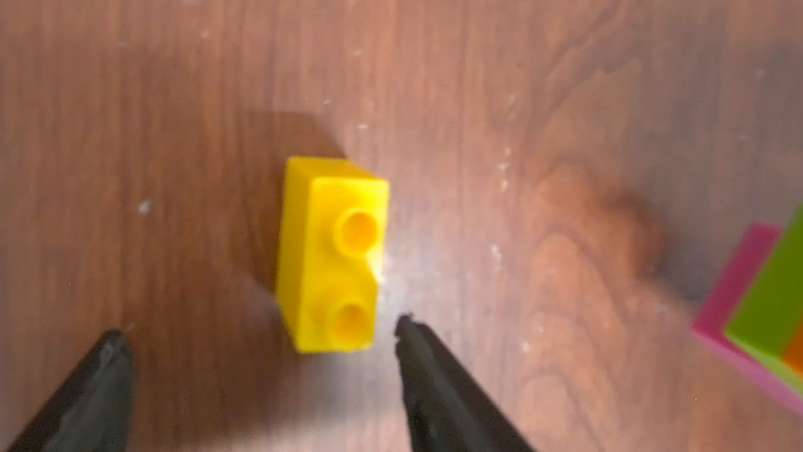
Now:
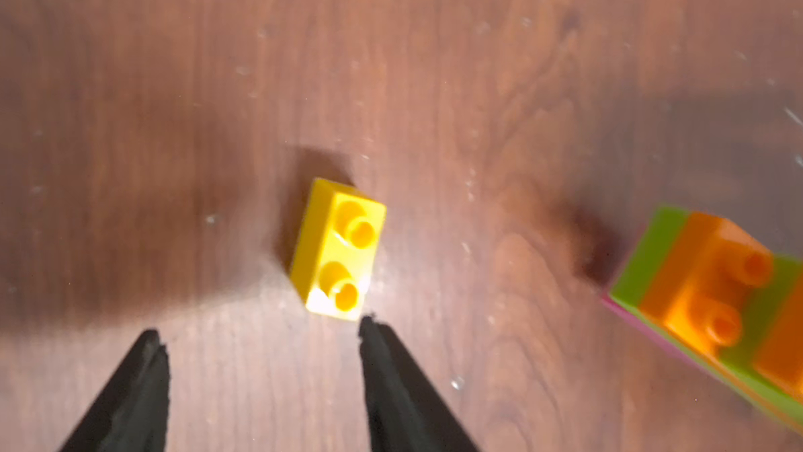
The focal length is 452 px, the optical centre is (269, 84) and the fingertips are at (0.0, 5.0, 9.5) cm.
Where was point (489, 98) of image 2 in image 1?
[533, 52]
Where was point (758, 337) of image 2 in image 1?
out of view
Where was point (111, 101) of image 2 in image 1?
out of view
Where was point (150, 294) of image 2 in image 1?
[55, 311]
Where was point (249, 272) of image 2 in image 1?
[198, 283]
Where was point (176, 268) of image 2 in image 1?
[93, 275]
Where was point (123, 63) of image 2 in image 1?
out of view
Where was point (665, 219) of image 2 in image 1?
out of view
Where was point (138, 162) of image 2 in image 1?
[38, 123]
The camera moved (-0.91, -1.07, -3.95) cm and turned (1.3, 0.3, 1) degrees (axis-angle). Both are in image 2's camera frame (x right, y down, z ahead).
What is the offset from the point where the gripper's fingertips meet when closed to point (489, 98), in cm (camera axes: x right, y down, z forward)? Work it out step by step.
Match in image 1: (533, 52)
Lens distortion: small
Corrected for the turn = (533, 52) rotated by (-1.3, -0.3, -1) degrees = (529, 58)
Shift in x = 529 − 489 = 40 px
Pixels from centre = 529 − 269 = 260 px
Depth = (focal length × move right − pixels from centre × move ahead) / shift = (452 × (-0.91) − 260 × (-3.95)) / 40 = (-411.32 − (-1027)) / 40 = 615.68 / 40 = 15.4 cm
Right of the camera = (x − centre x) × depth / focal length = (489 − 269) × 15.4 / 452 = 7.5 cm
Down from the camera = (y − centre y) × depth / focal length = (98 − 84) × 15.4 / 452 = 0.5 cm
From the fingertips = (right, down, depth) − fingertips = (7.5, 0.5, 15.4) − (0.0, 5.0, 9.5) = (7.5, -4.5, 5.9) cm
Would the fingertips close on that exact spot? no
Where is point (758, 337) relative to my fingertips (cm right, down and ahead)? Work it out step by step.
Match in image 1: out of view, so can't triangulate
Estimated depth ≈ 10.3 cm
Right of the camera ≈ 11.2 cm
Down from the camera ≈ 5.4 cm
From the fingertips = (right, down, depth) − fingertips = (11.2, 5.4, 10.3) − (0.0, 5.0, 9.5) = (11.2, 0.4, 0.8) cm
Would the fingertips close on that exact spot? no
